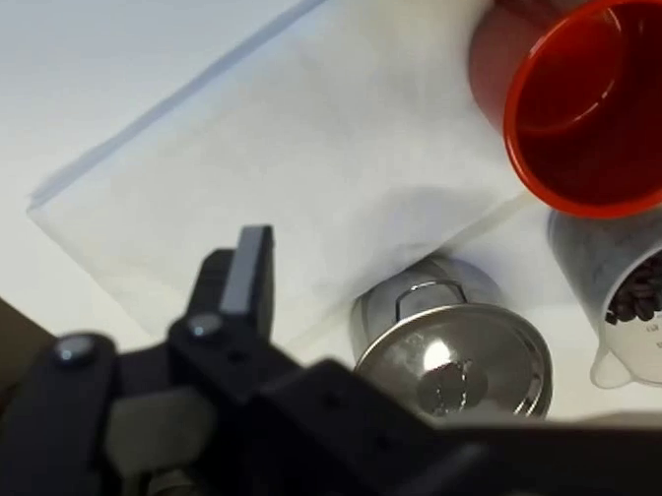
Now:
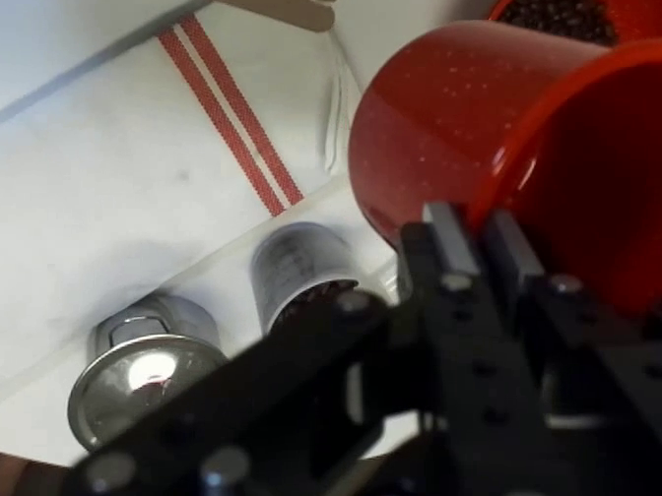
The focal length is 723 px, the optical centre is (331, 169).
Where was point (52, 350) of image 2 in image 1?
[316, 321]
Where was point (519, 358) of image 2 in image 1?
on the gripper
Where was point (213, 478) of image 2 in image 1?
on the gripper
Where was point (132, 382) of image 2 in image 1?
[426, 362]
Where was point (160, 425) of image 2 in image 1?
on the gripper
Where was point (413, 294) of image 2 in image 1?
on the gripper
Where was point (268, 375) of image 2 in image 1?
on the gripper
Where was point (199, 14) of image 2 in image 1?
out of view
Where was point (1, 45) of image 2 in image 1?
out of view
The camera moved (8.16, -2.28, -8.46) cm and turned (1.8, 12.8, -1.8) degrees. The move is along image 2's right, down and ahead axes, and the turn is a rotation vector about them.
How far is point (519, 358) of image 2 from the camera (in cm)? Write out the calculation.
In image 1: it moves with the camera, so can't triangulate
Estimated depth: about 10.1 cm
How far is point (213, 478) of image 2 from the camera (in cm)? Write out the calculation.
In image 1: it moves with the camera, so can't triangulate
Estimated depth: about 8.5 cm
